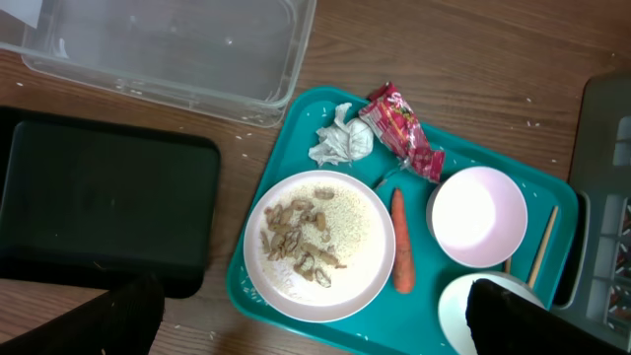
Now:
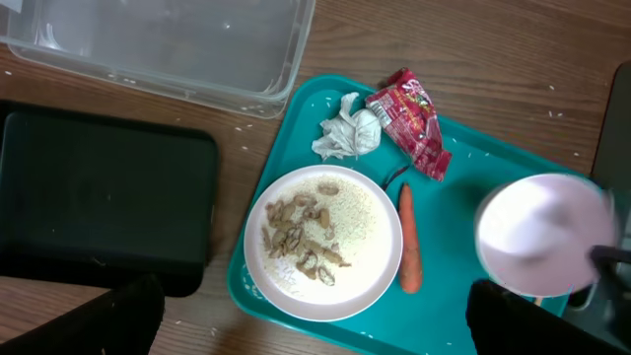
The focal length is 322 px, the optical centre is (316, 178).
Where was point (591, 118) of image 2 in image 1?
[565, 128]
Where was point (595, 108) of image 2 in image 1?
[569, 119]
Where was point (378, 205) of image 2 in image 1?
[371, 209]
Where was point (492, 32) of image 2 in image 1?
[473, 49]
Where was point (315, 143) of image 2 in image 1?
[311, 150]
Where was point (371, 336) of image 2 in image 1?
[366, 338]
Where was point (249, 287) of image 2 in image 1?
[249, 290]
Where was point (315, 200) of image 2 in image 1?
[311, 204]
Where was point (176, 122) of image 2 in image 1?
[180, 131]
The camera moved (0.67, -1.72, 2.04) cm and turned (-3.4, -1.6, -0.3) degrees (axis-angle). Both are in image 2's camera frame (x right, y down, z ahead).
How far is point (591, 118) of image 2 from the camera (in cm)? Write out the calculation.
In image 1: (565, 128)
Lens distortion: small
Corrected for the turn = (565, 128) rotated by (3.4, 1.6, 0.3) degrees = (583, 108)
Disparity in y = 108 - 118 = -10 px
Pixels from centre = 108 - 178 = -70 px
Depth = (focal length * move down - pixels from centre * move ahead) / disparity = (322 * (-1.72) - (-70) * 2.04) / (-10) = (-553.84 - (-142.8)) / (-10) = -411.04 / (-10) = 41.1 cm
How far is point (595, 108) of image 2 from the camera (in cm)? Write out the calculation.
In image 1: (569, 119)
Lens distortion: small
Corrected for the turn = (569, 119) rotated by (3.4, 1.6, 0.3) degrees = (588, 99)
Disparity in y = 99 - 108 = -9 px, too small to triangulate
Estimated depth ≈ 40.8 cm
